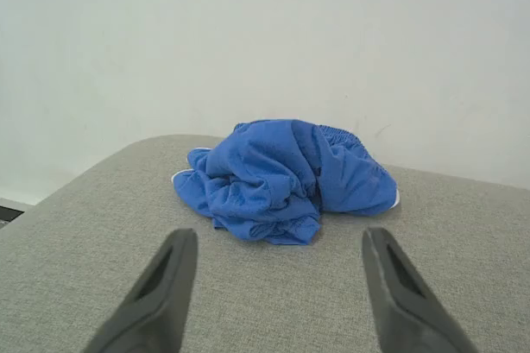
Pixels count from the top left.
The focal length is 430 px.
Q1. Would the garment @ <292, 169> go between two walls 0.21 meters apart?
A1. yes

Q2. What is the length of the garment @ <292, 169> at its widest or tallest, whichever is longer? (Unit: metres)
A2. It measures roughly 0.208 meters.

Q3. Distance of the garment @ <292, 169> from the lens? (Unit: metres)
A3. 0.332 meters, roughly.

